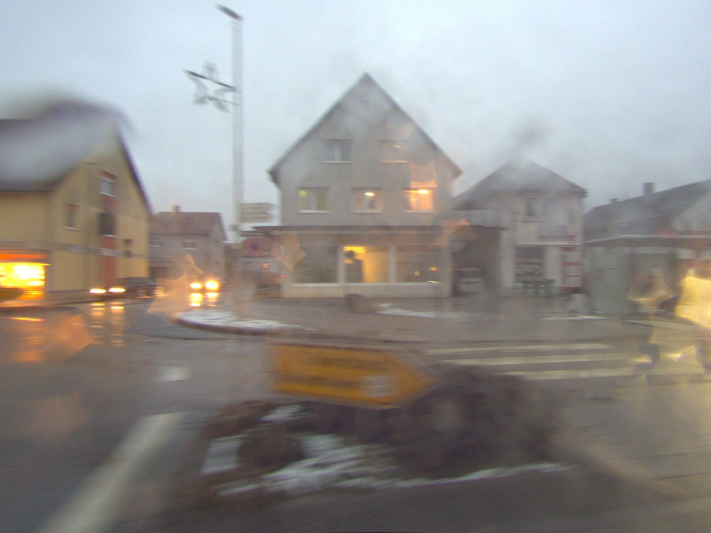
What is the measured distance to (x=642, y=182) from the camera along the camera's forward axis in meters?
34.6

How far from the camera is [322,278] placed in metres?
25.6

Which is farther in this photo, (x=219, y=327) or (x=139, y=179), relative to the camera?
(x=139, y=179)

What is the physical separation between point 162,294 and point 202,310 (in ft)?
40.3

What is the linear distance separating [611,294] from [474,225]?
11762 millimetres

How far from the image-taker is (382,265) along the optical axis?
25660mm

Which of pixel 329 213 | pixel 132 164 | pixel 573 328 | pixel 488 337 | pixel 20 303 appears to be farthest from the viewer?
pixel 132 164

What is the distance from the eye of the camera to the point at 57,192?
26.6 meters

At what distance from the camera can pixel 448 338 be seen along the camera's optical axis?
915cm

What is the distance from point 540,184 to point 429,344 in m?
21.8

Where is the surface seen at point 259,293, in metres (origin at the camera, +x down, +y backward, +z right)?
(1.52, -25.49, -5.47)

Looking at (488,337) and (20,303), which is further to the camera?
(20,303)

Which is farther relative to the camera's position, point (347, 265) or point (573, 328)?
point (347, 265)

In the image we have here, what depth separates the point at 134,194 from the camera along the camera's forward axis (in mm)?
36132

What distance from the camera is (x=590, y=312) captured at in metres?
12.6

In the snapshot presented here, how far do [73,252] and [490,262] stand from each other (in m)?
25.9

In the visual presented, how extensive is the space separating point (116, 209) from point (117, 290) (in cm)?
1198

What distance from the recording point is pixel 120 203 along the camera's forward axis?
111 feet

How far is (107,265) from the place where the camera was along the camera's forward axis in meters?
31.9

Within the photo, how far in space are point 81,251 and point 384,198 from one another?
19.6m

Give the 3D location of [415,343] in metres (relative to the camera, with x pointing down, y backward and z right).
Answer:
(1.46, -8.61, 1.21)

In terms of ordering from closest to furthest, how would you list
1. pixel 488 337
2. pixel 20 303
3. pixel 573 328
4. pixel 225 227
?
pixel 488 337, pixel 573 328, pixel 225 227, pixel 20 303

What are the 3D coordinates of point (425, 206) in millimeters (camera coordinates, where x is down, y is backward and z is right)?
(-3413, -25856, 4179)
